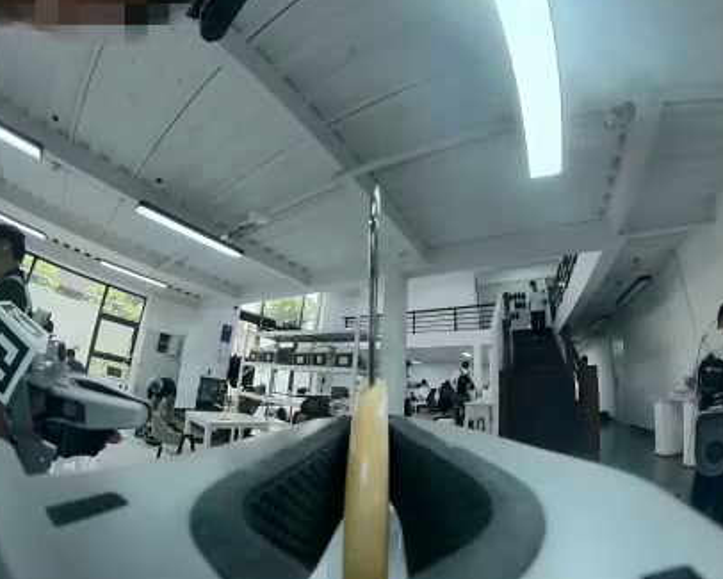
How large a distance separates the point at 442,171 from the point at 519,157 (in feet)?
1.897

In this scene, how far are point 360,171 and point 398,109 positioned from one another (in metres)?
0.457

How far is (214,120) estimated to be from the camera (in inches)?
61.05

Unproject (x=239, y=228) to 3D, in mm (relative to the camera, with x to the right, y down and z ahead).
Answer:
(-1389, -685, 2879)

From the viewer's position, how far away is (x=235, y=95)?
1.377 m

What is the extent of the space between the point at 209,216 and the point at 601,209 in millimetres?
4002

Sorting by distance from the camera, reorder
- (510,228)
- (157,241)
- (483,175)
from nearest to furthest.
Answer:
(483,175) → (510,228) → (157,241)

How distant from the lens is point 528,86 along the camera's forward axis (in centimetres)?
84.2

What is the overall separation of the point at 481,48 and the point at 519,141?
712 millimetres

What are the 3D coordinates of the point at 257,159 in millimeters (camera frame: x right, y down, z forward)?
(-822, -1014, 1916)

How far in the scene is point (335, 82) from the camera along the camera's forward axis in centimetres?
130.7

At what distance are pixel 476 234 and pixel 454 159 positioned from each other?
1113 mm

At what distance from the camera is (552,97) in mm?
846

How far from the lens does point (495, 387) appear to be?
3.701m

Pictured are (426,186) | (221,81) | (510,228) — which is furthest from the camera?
(510,228)

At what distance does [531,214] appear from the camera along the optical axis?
2.221 metres

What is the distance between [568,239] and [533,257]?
1.339 ft

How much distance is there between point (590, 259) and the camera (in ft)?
8.357

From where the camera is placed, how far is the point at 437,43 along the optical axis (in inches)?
40.31

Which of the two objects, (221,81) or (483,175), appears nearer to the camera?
(221,81)

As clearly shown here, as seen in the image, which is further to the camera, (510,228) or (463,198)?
(510,228)

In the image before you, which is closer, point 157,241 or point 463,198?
point 463,198

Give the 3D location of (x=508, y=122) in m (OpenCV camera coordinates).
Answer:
(0.898, -1.038, 1.362)
